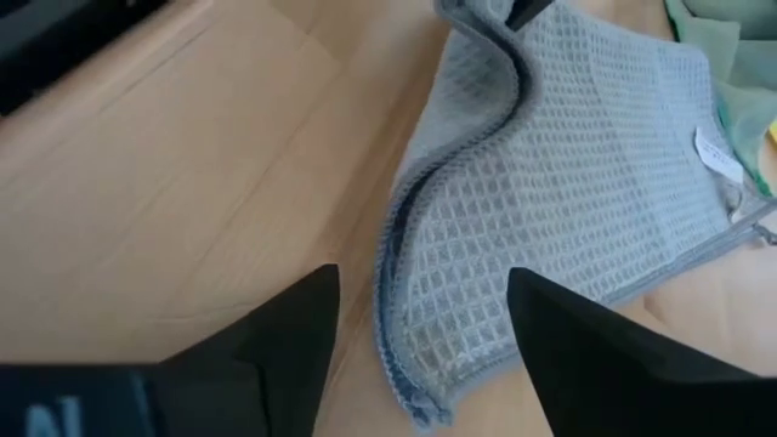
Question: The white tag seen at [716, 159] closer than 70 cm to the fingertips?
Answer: yes

